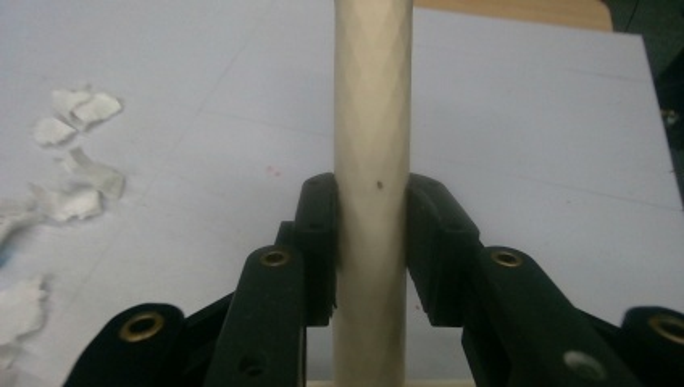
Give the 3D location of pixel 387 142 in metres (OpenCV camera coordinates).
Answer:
(0.012, -0.013, 0.088)

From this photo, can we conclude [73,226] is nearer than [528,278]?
No

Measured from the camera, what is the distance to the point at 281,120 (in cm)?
21.9

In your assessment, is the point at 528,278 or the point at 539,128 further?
the point at 539,128

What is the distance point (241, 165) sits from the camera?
0.20m

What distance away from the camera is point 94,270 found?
16.8 cm

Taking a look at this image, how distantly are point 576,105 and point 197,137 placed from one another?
0.791ft

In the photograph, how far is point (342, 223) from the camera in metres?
0.09

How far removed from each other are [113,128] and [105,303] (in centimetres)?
11.2

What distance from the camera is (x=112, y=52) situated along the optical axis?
25.4 centimetres

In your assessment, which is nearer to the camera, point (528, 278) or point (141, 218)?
point (528, 278)

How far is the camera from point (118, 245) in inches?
6.86

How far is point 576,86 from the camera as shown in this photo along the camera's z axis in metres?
0.23

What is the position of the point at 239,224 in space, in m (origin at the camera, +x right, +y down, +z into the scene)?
(-0.052, 0.016, 0.181)

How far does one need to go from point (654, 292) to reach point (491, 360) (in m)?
0.15

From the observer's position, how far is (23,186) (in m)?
0.19

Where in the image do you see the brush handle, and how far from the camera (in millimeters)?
(371,162), 89 millimeters

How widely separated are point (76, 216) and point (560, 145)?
274 mm
